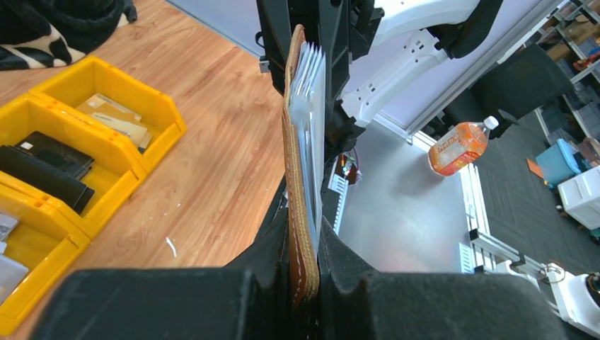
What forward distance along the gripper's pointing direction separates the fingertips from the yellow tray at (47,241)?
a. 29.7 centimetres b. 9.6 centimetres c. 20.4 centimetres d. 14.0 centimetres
b

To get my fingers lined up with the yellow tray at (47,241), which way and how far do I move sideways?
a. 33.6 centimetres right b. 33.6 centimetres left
b

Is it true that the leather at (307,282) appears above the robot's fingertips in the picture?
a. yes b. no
b

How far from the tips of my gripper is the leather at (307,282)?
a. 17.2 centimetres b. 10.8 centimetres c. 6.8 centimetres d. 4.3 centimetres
c

